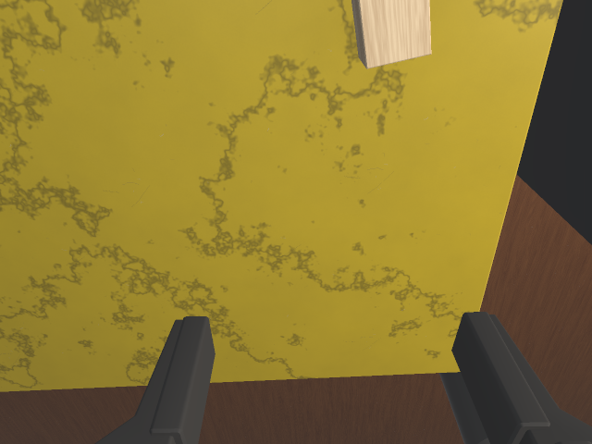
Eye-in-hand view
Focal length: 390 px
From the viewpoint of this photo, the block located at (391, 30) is 19.9 cm away.
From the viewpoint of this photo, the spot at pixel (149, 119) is 25.6 cm away.
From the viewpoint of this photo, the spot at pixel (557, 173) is 64.4 cm away.
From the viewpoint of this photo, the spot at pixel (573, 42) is 59.0 cm away.
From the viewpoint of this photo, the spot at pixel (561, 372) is 152.9 cm away.
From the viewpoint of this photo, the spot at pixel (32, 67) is 23.8 cm away.
